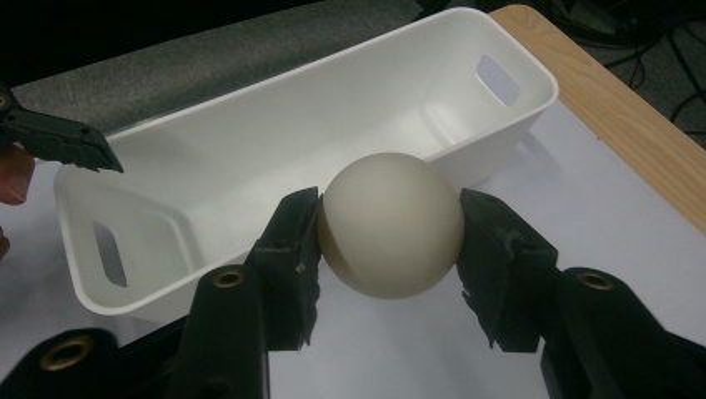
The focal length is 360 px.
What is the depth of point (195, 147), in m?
0.226
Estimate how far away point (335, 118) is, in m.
0.274
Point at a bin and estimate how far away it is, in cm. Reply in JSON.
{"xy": [250, 157], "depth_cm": 26.0}
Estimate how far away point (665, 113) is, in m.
1.134
